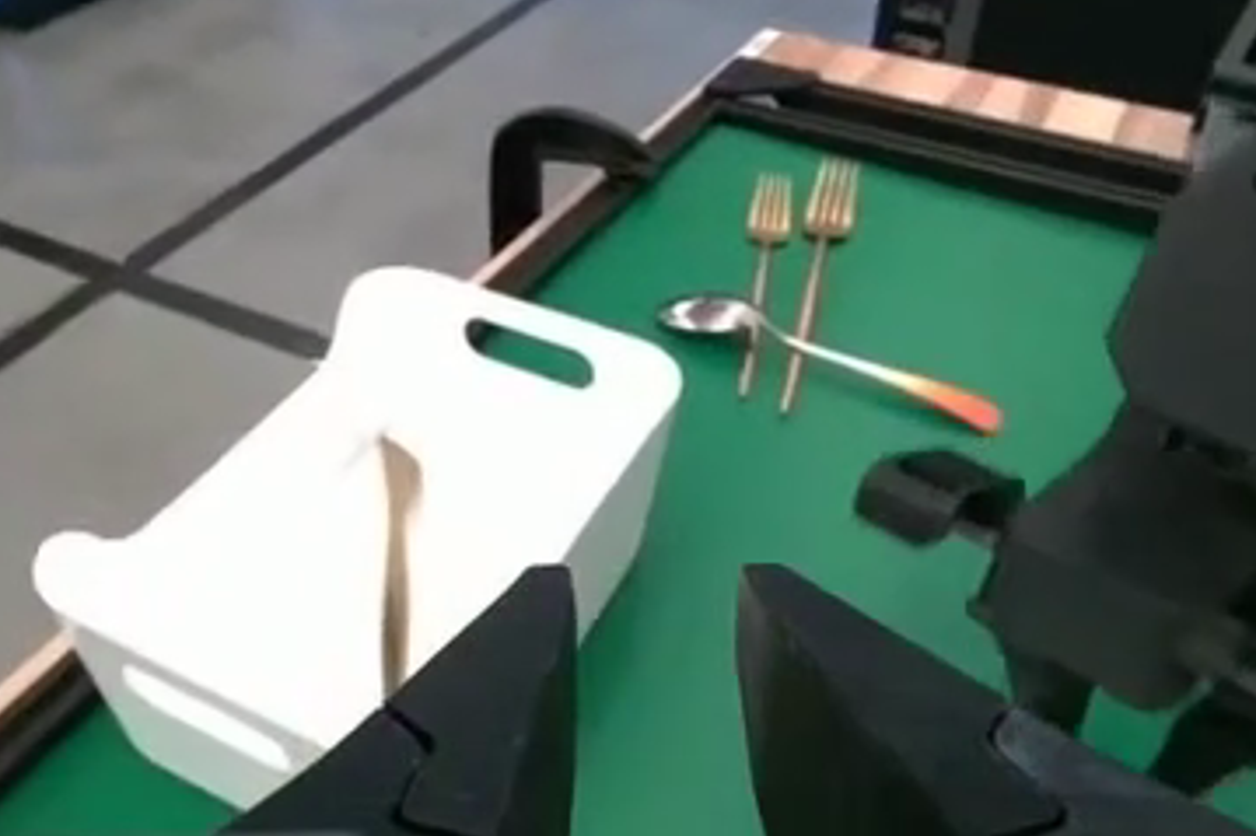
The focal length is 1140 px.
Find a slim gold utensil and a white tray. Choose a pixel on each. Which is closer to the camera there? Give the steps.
Slim gold utensil: at (771, 194), depth ≈ 66.4 cm
White tray: at (218, 606), depth ≈ 39.6 cm
Depths: 39.6 < 66.4
Closer: white tray
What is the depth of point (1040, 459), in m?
0.495
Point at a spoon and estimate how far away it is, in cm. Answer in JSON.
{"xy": [701, 316], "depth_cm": 55.7}
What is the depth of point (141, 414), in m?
1.833
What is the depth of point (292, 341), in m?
1.990
